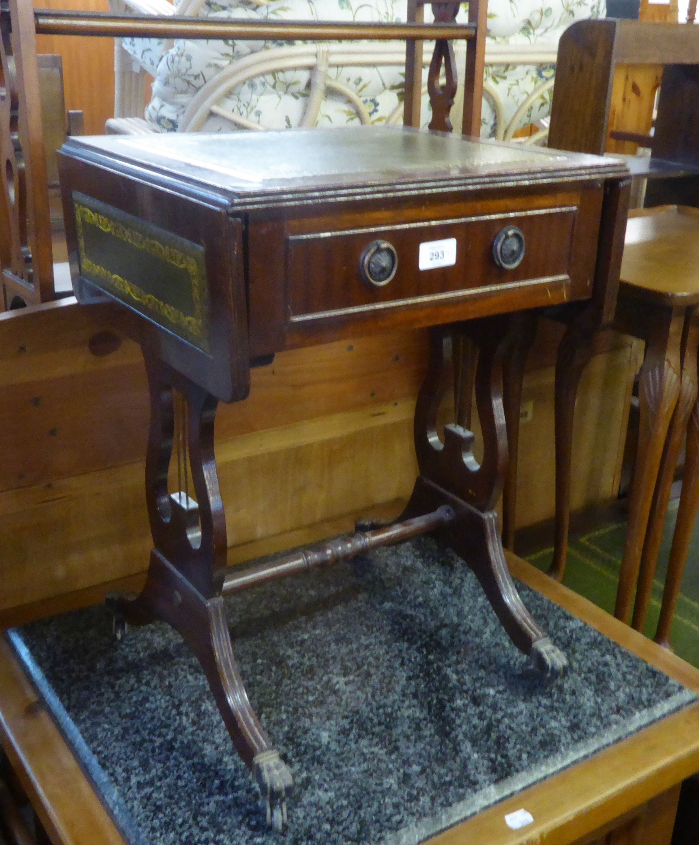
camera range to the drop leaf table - 1.18 m
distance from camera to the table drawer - 1.26 m
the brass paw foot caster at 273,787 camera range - 1.27 m
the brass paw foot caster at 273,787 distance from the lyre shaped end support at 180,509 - 0.30 m
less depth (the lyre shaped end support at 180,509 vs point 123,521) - The lyre shaped end support at 180,509
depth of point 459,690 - 1.48 m
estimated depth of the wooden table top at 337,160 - 1.27 m
